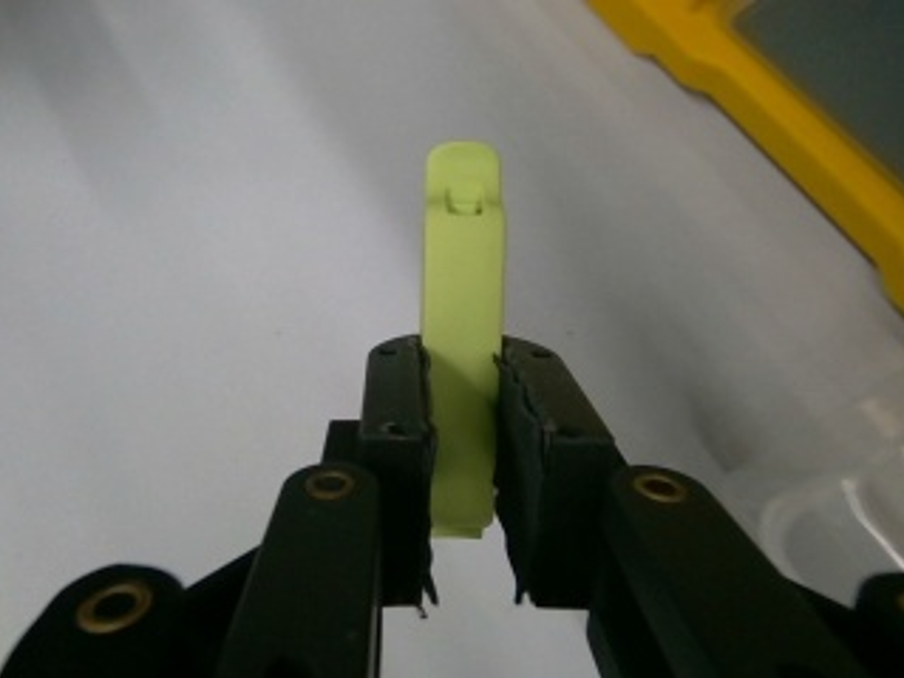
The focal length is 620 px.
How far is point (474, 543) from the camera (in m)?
0.20
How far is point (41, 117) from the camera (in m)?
0.28
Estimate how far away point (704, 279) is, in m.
0.20
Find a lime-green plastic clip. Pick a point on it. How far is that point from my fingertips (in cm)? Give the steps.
Where the fingertips would meet: pixel (444, 387), depth ≈ 11.2 cm
Lime-green plastic clip: pixel (466, 214), depth ≈ 8.6 cm
Ahead = object depth − fingertip depth = 8.6 − 11.2 = -2.6 cm
Right of the fingertips ≈ 0.1 cm
Down from the fingertips ≈ -2.6 cm
Straight-line distance = √(ahead² + right² + down²) = √((-2.6)² + 0.1² + (-2.6)²) = 3.7 cm
